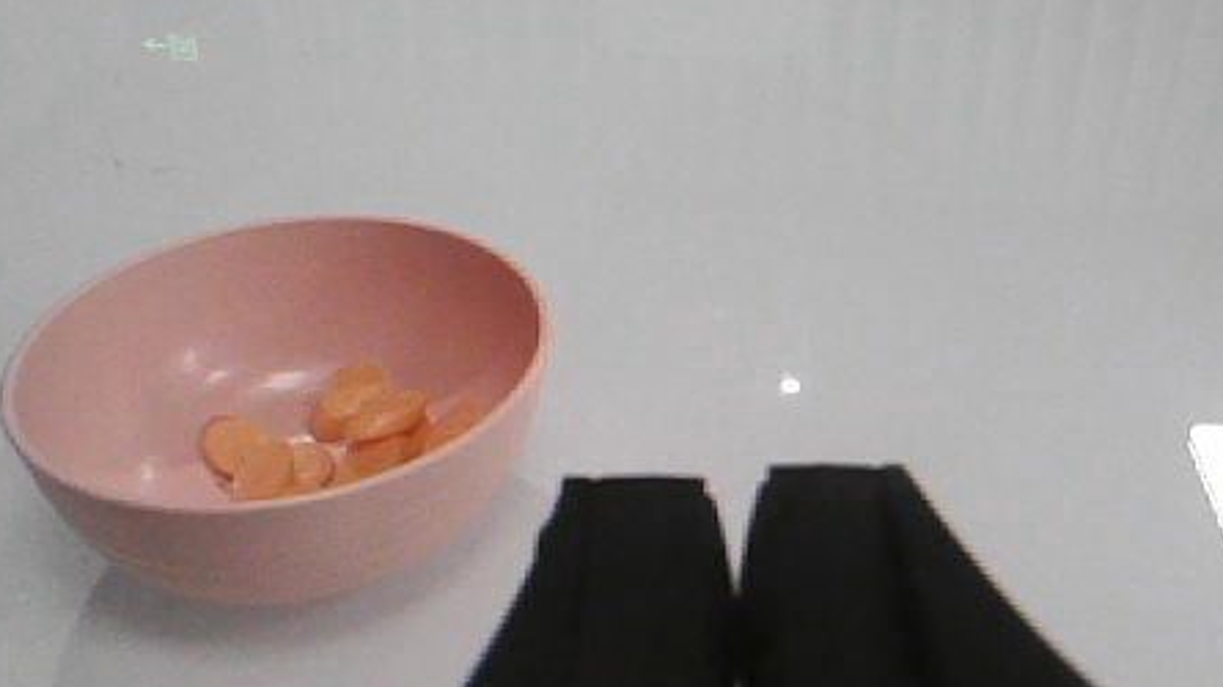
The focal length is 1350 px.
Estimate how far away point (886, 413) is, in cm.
42.7
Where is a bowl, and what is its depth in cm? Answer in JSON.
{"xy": [237, 320], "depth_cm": 40.7}
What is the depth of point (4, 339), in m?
0.453
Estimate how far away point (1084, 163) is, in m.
0.592
